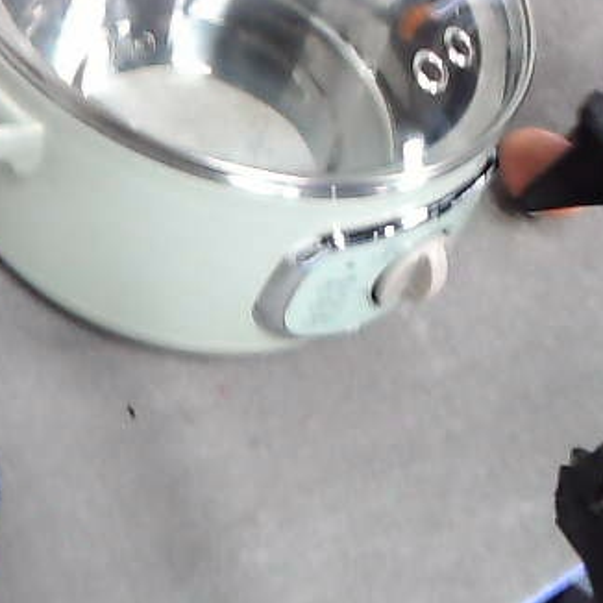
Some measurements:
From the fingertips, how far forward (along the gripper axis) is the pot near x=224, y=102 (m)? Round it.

About 0.36 metres

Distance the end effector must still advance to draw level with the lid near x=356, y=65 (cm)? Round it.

About 35 centimetres

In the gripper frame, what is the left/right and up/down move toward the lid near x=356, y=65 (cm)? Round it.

Right 4 centimetres / up 4 centimetres

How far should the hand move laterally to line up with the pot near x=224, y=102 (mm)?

Left 32 millimetres

